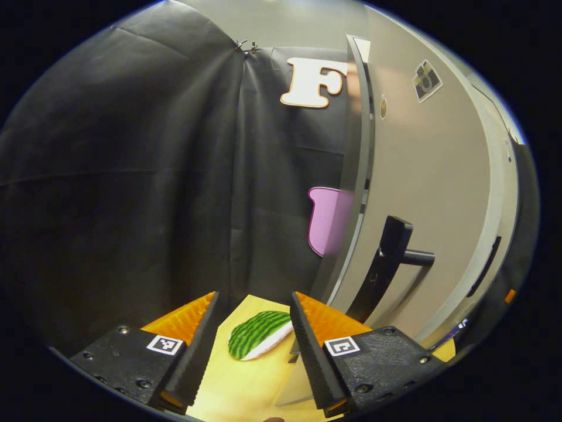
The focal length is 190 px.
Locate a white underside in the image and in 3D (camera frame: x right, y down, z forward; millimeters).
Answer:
(258,341), at (-48, 416, 401)

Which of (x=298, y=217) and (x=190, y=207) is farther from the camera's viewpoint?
(x=298, y=217)

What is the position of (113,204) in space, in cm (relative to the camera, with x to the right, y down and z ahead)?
(-29.5, -1.5, 23.5)

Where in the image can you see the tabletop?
(246,392)

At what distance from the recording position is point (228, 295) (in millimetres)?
660

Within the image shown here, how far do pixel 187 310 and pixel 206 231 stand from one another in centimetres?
45.2

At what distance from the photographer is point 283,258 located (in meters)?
0.71

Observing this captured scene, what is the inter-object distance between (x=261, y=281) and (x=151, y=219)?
1.887ft

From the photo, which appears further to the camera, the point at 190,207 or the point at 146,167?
the point at 190,207

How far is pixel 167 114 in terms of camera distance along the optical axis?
1.029ft

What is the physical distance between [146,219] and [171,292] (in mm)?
233

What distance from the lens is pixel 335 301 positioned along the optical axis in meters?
0.29

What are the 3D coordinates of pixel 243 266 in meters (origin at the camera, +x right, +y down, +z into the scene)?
(-0.145, 0.255, 0.708)

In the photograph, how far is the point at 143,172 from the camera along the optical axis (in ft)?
0.95

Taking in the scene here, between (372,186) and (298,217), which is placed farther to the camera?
(298,217)

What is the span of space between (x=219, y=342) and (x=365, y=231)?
58.4 cm

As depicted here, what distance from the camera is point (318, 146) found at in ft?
1.94

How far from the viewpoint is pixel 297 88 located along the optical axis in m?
0.57

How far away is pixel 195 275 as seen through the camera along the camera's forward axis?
1.560 ft
